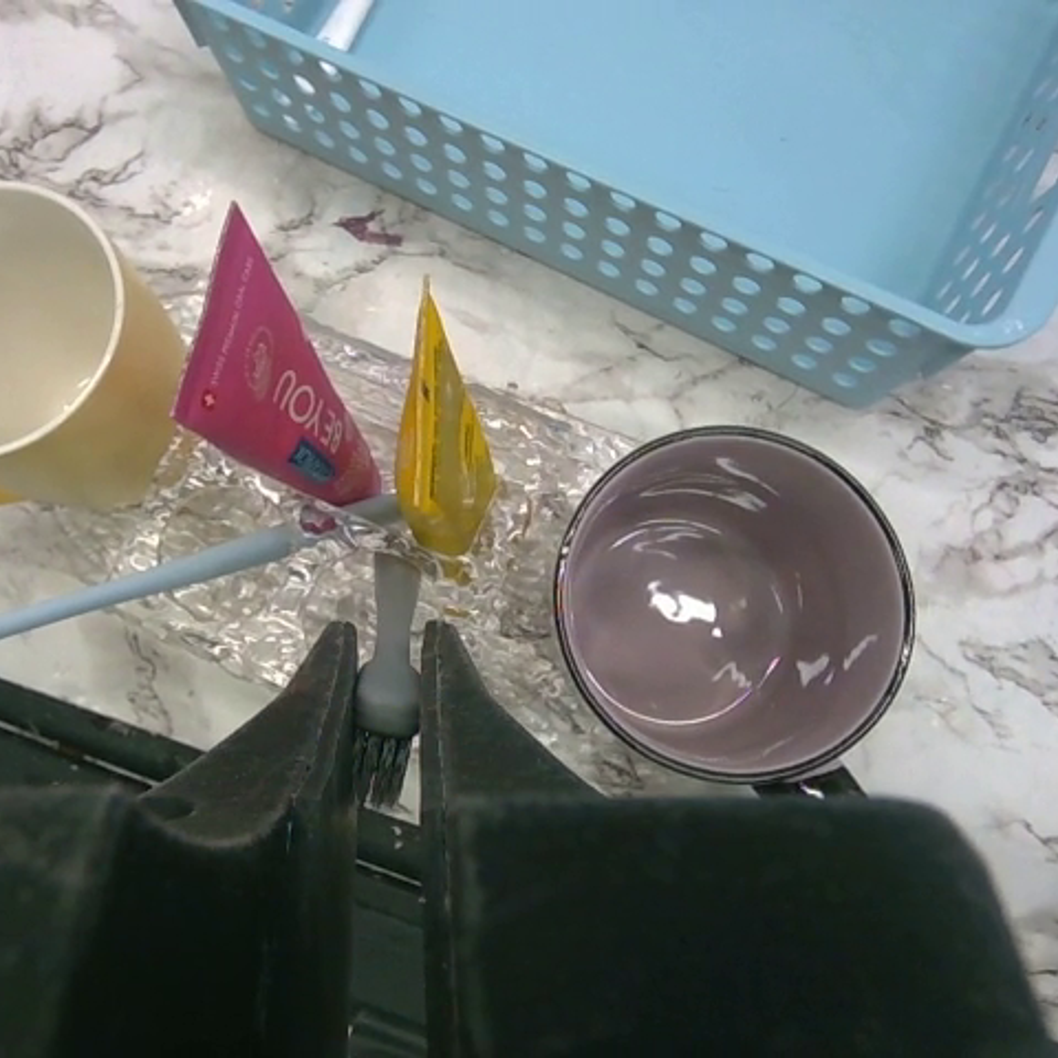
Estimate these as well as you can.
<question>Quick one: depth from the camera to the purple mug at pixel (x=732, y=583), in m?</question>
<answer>0.295</answer>
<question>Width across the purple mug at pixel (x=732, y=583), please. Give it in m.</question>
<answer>0.088</answer>
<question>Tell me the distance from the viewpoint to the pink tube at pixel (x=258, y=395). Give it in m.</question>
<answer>0.193</answer>
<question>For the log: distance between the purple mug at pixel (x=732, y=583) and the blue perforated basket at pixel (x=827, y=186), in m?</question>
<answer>0.159</answer>
